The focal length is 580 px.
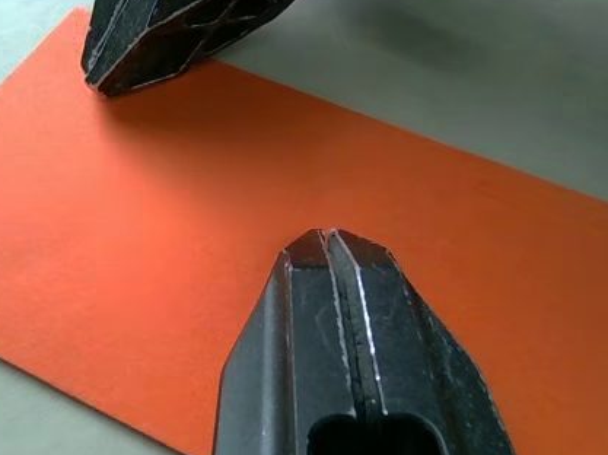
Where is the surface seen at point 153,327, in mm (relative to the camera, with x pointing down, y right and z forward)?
(16, -24, 91)

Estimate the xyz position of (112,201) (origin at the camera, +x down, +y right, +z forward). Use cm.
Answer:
(-0.5, -3.4, 10.2)

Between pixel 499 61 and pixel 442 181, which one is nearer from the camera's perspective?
pixel 442 181

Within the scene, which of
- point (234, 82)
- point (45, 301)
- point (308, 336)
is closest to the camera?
point (308, 336)

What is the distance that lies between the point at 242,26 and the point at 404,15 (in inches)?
1.66

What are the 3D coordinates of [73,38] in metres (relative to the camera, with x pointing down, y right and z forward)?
(-0.043, -0.052, 0.127)

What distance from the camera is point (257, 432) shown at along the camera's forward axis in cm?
5.8

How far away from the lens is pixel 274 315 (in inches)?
2.77

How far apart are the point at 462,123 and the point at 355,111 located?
2.2 centimetres

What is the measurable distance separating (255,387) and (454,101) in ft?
0.269

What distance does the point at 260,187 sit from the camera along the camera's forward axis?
0.347ft

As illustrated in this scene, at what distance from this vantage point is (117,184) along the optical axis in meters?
0.104

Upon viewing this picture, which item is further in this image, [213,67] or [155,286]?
[213,67]

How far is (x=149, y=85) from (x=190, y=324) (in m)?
0.052

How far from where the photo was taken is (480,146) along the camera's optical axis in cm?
11.6

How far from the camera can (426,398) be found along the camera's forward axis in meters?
0.061

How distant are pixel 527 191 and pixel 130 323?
0.239 ft

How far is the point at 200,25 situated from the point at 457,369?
0.074m

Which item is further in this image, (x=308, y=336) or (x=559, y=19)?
(x=559, y=19)

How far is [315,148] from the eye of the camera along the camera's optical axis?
110mm

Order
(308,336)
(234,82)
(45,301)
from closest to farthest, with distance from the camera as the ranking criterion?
(308,336)
(45,301)
(234,82)

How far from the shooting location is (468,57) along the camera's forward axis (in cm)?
12.7

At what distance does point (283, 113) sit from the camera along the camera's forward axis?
0.388 ft
